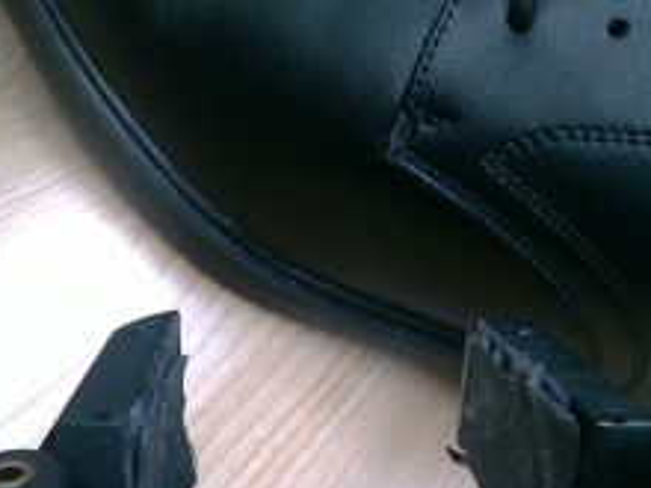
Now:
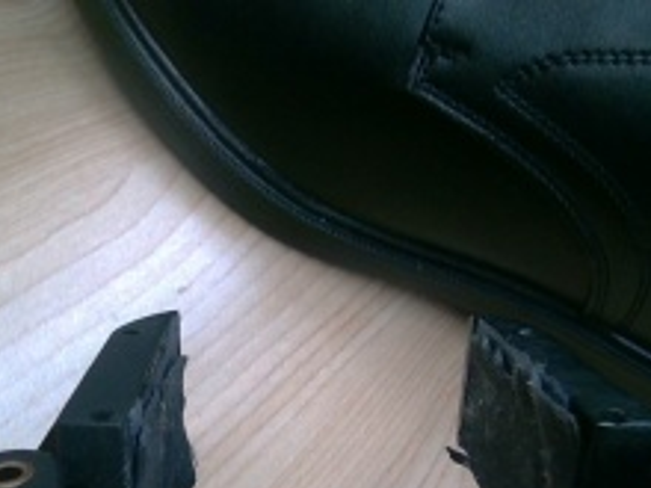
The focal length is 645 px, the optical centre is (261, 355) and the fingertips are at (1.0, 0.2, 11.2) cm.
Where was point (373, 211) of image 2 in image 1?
[354, 276]
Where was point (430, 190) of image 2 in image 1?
[413, 261]
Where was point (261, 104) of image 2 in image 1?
[228, 163]
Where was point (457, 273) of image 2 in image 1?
[443, 340]
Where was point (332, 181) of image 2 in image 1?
[309, 245]
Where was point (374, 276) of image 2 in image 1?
[353, 340]
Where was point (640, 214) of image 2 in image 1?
[639, 302]
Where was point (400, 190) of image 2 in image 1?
[382, 259]
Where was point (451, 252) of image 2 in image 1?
[436, 320]
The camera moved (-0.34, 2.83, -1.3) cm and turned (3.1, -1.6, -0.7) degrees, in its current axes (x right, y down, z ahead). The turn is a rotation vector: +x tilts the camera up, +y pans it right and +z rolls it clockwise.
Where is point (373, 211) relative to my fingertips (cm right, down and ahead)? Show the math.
Same point in image 1: (354, 276)
Lens distortion: small
With the camera's turn undone = (354, 276) rotated by (-3.1, 1.6, 0.7) degrees = (373, 312)
Disparity in y = 312 - 211 = 101 px
Pixels from centre = 312 - 355 = -43 px
Depth = (focal length * move down - pixels from centre * move ahead) / disparity = (645 * 2.83 - (-43) * (-1.3)) / 101 = (1825.35 - 55.9) / 101 = 1769.45 / 101 = 17.5 cm
Right of the camera = (x - centre x) * depth / focal length = (373 - 261) * 17.5 / 645 = 3.0 cm
Down from the camera = (y - centre y) * depth / focal length = (211 - 355) * 17.5 / 645 = -3.9 cm
Offset = (right, down, depth) - fingertips = (3.0, -3.9, 17.5) - (1.0, 0.2, 11.2) = (2.0, -4.1, 6.3) cm
Between the fingers? no
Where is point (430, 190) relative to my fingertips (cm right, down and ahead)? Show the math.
Same point in image 1: (413, 261)
Lens distortion: small
With the camera's turn undone = (413, 261) rotated by (-3.1, 1.6, 0.7) degrees = (432, 298)
Disparity in y = 298 - 190 = 108 px
Pixels from centre = 298 - 355 = -57 px
Depth = (focal length * move down - pixels from centre * move ahead) / disparity = (645 * 2.83 - (-57) * (-1.3)) / 108 = (1825.35 - 74.1) / 108 = 1751.25 / 108 = 16.2 cm
Right of the camera = (x - centre x) * depth / focal length = (430 - 261) * 16.2 / 645 = 4.2 cm
Down from the camera = (y - centre y) * depth / focal length = (190 - 355) * 16.2 / 645 = -4.1 cm
Offset = (right, down, depth) - fingertips = (4.2, -4.1, 16.2) - (1.0, 0.2, 11.2) = (3.2, -4.3, 5.0) cm
Between the fingers? no
